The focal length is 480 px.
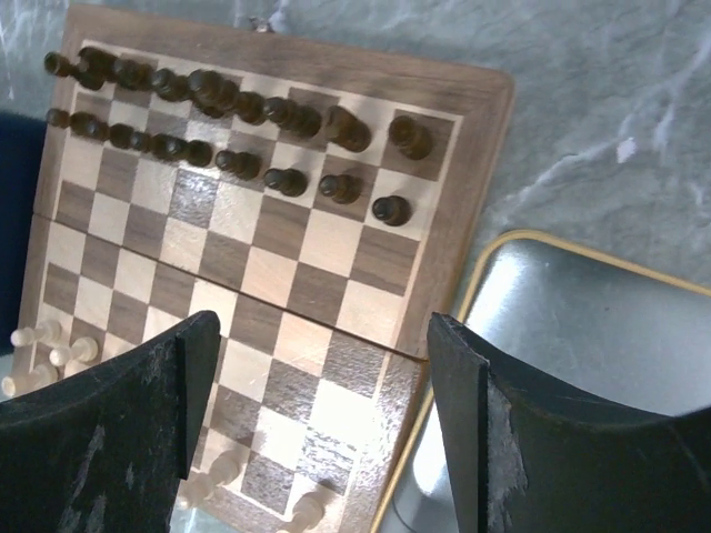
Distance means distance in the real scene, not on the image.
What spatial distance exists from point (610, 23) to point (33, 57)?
387mm

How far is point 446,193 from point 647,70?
0.108 metres

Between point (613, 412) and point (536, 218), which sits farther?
point (536, 218)

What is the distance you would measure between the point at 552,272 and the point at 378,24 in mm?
163

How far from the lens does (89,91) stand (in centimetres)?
30.5

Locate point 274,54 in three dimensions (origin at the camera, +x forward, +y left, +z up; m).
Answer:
(0.261, 0.044, 0.116)

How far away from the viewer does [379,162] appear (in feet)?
0.805

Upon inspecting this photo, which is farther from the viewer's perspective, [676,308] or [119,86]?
[119,86]

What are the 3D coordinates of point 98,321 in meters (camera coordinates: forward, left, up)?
(0.317, 0.173, -0.037)

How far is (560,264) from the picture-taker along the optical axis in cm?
24.0

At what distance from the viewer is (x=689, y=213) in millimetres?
225

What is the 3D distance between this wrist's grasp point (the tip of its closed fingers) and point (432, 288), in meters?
0.104

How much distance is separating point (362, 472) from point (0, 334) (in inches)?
11.05

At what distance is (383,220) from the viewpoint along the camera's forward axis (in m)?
0.222

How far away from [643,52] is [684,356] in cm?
14.3

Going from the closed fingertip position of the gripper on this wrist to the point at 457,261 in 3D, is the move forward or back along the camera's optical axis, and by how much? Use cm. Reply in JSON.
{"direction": "forward", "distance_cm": 8.8}

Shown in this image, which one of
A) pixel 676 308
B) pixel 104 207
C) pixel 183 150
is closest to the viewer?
pixel 676 308

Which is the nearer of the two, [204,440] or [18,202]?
[204,440]

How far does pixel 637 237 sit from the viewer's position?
9.18 inches

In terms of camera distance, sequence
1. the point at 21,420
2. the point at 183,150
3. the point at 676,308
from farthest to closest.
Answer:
1. the point at 183,150
2. the point at 676,308
3. the point at 21,420

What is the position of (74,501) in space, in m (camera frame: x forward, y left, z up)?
(0.069, 0.041, -0.034)

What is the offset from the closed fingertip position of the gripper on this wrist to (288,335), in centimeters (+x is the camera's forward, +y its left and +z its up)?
(12.0, 2.7, -2.1)

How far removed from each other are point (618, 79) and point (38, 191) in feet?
1.182

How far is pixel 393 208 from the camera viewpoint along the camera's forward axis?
221 millimetres

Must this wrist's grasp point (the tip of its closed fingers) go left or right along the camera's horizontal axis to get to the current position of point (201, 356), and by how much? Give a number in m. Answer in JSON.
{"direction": "left", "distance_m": 0.032}

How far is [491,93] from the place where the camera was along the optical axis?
22.6 cm

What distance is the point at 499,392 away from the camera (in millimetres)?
84
